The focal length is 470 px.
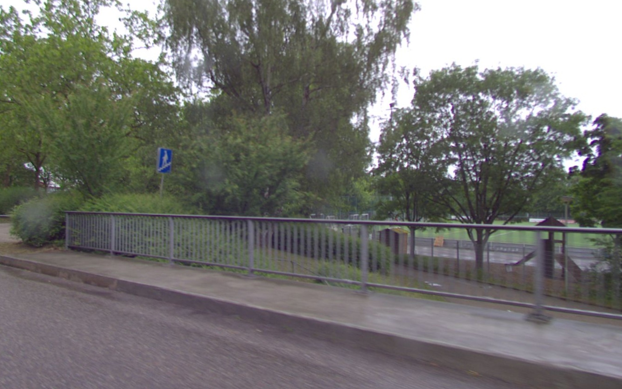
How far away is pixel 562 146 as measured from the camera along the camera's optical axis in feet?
94.5

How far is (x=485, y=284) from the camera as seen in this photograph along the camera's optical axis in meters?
29.1

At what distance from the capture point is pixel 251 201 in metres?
12.5

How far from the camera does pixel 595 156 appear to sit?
1197 inches

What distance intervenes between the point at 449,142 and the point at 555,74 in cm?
723

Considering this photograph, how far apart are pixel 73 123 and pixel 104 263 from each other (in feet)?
12.9

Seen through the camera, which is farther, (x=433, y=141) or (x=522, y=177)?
(x=433, y=141)

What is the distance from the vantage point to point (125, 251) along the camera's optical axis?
34.9 feet

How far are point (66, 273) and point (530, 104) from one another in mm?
25301

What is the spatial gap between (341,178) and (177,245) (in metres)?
9.87

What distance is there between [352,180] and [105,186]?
38.5ft

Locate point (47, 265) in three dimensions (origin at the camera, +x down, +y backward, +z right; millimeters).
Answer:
(1627, -10342, -6210)

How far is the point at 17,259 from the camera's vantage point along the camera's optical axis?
11645 millimetres

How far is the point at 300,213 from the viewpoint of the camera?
13.1 metres

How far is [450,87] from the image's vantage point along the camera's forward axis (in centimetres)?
2784

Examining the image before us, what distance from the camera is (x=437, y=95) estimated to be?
2853 centimetres

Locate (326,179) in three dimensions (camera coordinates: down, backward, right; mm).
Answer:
(-625, -19339, 564)

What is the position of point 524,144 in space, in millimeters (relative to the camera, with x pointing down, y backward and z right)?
(-3075, -30820, 13097)

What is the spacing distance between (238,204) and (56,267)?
5.14 m

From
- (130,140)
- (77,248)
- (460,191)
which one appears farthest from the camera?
(460,191)

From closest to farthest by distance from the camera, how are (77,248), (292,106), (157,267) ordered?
1. (157,267)
2. (77,248)
3. (292,106)

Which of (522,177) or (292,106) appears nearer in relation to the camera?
(292,106)

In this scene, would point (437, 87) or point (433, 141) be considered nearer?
point (437, 87)
